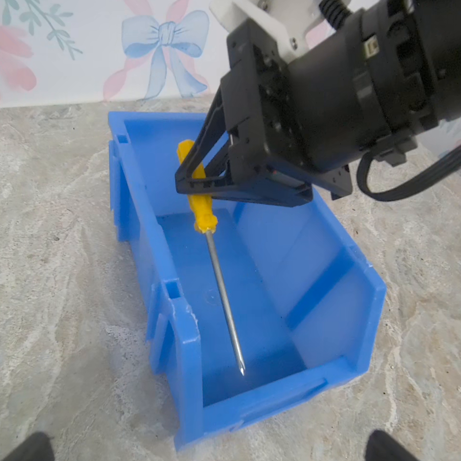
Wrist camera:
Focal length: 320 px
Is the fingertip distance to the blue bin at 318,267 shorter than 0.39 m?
Yes.

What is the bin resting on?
The bin is resting on a grey and beige stone-patterned surface.

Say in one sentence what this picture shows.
A black robot gripper holds a screwdriver with a yellow handle over an open blue plastic bin.

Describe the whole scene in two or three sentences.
A blue plastic bin sits on a grey and beige stone-patterned surface, with a black robot gripper reaching over it. The gripper is holding a yellow-handled screwdriver with its metal shaft pointing down. Behind them is a pale wall decorated with pink and blue bows.

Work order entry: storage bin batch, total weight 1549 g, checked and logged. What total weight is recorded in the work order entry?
1549 g

